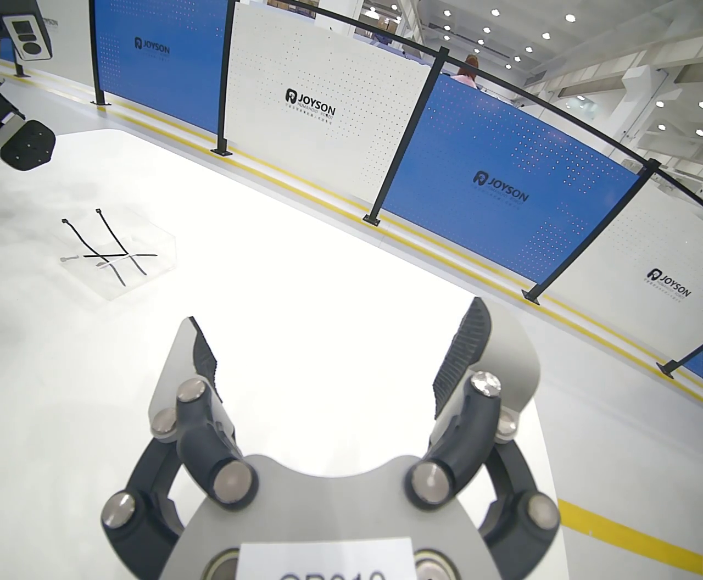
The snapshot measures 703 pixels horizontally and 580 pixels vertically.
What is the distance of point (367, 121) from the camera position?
1580 mm

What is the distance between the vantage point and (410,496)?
0.058 m

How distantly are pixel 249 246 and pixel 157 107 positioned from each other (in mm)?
2328

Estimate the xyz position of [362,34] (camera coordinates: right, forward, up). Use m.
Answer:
(0.096, 1.502, 1.521)

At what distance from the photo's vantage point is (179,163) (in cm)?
53.8

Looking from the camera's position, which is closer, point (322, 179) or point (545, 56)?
point (322, 179)

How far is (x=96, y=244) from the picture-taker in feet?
1.047

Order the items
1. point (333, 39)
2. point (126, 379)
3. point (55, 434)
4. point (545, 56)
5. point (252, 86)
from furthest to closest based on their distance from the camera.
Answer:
point (545, 56) → point (252, 86) → point (333, 39) → point (126, 379) → point (55, 434)

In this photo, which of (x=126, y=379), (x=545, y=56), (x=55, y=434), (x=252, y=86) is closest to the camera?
(x=55, y=434)

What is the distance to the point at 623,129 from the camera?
4.445m

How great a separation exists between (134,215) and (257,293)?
227 millimetres

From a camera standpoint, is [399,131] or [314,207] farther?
[314,207]

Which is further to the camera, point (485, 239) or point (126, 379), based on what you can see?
point (485, 239)

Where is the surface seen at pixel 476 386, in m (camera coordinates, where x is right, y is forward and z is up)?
(0.037, 0.076, -0.028)

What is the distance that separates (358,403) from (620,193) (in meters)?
2.127

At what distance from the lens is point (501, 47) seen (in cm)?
597.7

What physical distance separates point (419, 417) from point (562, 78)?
29.305 ft

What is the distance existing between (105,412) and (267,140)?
1975 mm

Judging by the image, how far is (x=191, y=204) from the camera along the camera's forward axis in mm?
446

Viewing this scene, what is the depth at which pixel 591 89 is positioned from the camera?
17.261 feet

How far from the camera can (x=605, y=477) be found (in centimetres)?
114.1

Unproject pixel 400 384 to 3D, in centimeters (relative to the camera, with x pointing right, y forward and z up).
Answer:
(6.3, 32.0, -11.4)

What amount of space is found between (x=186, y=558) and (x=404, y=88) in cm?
186.2
